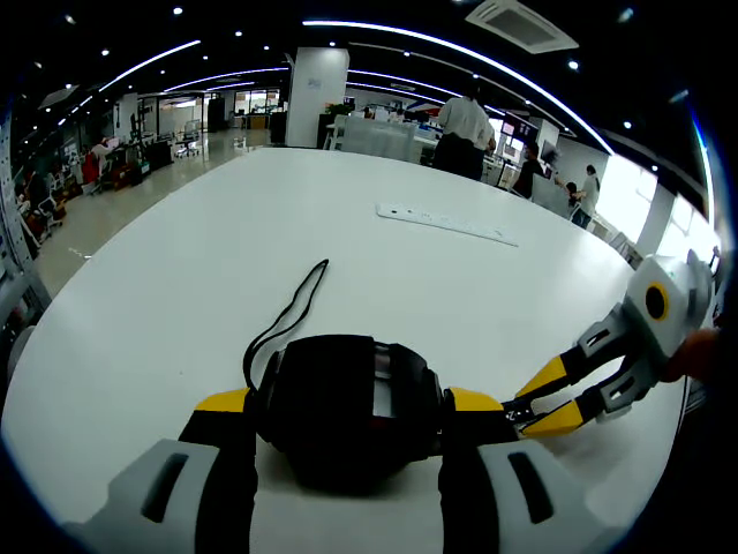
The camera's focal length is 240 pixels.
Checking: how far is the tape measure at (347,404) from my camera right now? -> 7.2 cm
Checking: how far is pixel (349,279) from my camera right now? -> 25.4 cm
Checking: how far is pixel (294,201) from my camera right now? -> 39.8 cm
